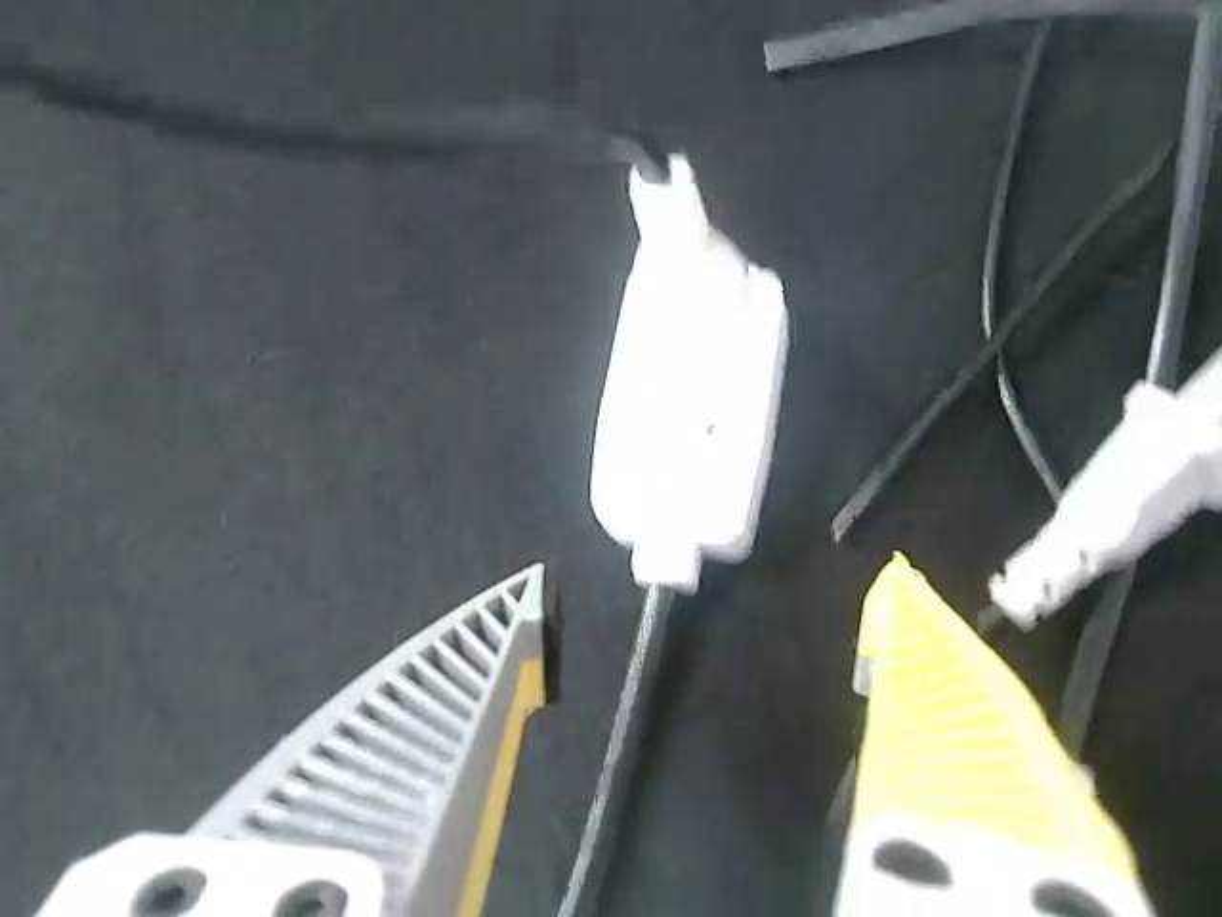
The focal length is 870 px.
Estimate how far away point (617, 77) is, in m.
0.22
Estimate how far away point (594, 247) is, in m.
0.20
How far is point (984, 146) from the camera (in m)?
0.19
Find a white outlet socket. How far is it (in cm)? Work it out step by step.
Location: (688, 413)
Edges: (612, 365), (779, 388)
Span in pixels = √((779 − 612)² + (388 − 365)²) = 169 px
Real span ≈ 3.1 cm
Depth = focal length × real span / span in pixels = 870 × 3.1 / 169 = 16.0 cm
